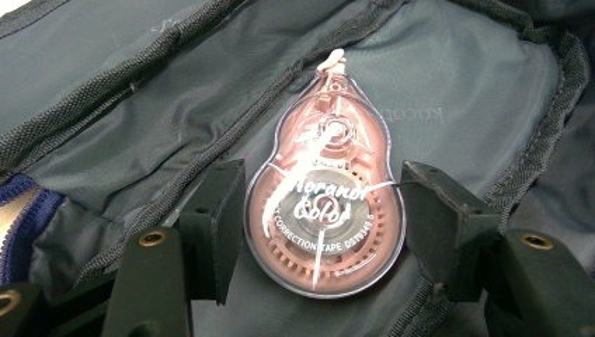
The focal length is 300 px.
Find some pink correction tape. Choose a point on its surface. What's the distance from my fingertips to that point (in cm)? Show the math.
Where the fingertips would meet: pixel (325, 186), depth ≈ 11.2 cm
Pink correction tape: pixel (324, 223), depth ≈ 8.6 cm
Ahead = object depth - fingertip depth = 8.6 - 11.2 = -2.6 cm
Right of the fingertips ≈ -0.3 cm
Down from the fingertips ≈ 0.9 cm
Total distance = sqrt(ahead^2 + right^2 + down^2) = sqrt((-2.6)^2 + (-0.3)^2 + 0.9^2) = 2.8 cm
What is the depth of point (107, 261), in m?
0.100
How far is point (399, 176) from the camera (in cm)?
9.7
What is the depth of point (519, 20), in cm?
13.6
